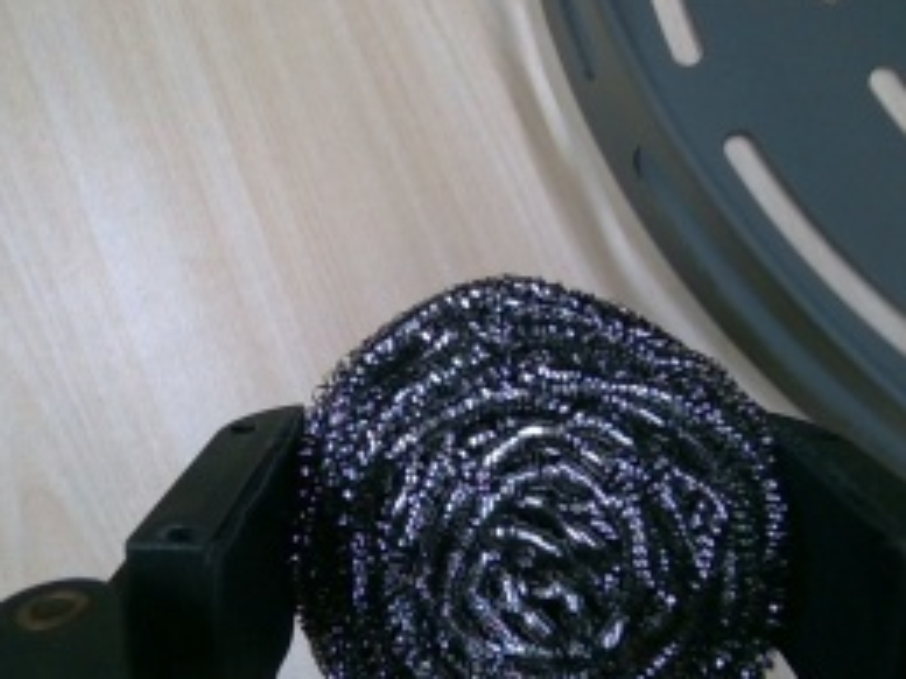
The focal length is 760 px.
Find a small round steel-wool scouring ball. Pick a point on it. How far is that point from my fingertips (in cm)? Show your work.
Where the fingertips would meet: pixel (506, 446), depth ≈ 11.2 cm
Small round steel-wool scouring ball: pixel (543, 565), depth ≈ 6.6 cm
Ahead = object depth - fingertip depth = 6.6 - 11.2 = -4.6 cm
Right of the fingertips ≈ 0.0 cm
Down from the fingertips ≈ 0.8 cm
Total distance = sqrt(ahead^2 + right^2 + down^2) = sqrt((-4.6)^2 + 0.0^2 + 0.8^2) = 4.7 cm
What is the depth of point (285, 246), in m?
0.192
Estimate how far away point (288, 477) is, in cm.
8.3
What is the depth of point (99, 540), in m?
0.187
